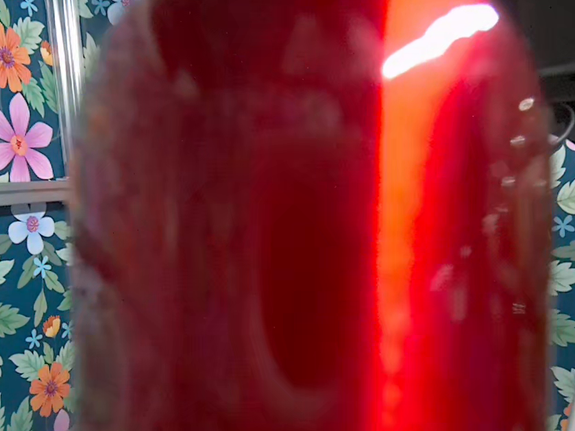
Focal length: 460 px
The depth at the point at (70, 44) is 80.6 centimeters.
The camera sees the point at (3, 343) at a depth of 72.7 centimeters.
Seen from the camera, the point at (39, 92) lies at a depth of 78.8 centimeters.
From where the picture was taken, the point at (40, 157) is about 79.4 centimeters away.
The depth at the point at (43, 377) is 79.1 centimeters.
The point at (22, 31) is at a depth of 75.6 centimeters.
Along the camera's viewing axis, the point at (6, 48) is 73.5 centimeters out.
